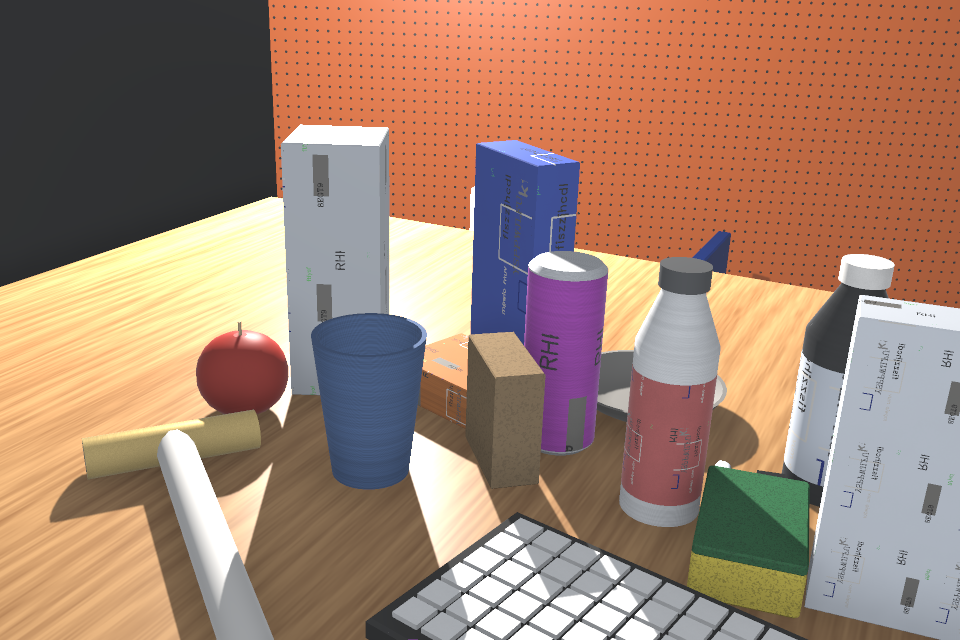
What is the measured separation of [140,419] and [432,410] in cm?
21.1

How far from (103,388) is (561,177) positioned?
0.385m

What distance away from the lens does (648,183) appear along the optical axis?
285.6cm

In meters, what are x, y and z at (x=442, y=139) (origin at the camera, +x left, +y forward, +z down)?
(0.110, 2.851, -0.531)

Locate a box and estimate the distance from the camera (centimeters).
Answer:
[516, 227], 73.9 centimeters

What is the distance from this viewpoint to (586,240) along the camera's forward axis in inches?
115.43

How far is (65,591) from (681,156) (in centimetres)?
251.8

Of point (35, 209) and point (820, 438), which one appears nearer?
point (820, 438)

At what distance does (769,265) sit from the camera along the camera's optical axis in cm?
292.0

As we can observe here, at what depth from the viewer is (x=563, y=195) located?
0.720 m

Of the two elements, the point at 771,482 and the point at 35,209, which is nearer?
the point at 771,482

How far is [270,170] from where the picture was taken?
4.232 feet

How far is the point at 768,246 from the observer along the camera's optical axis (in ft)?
9.512

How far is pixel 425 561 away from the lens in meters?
0.552

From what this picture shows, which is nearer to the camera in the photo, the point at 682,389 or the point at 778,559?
the point at 778,559

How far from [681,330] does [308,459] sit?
10.53 inches

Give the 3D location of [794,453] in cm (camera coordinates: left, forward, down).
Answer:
(-20.3, 62.6, 8.6)

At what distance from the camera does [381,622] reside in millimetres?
481

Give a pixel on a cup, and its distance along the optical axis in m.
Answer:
(369, 394), 0.589 m
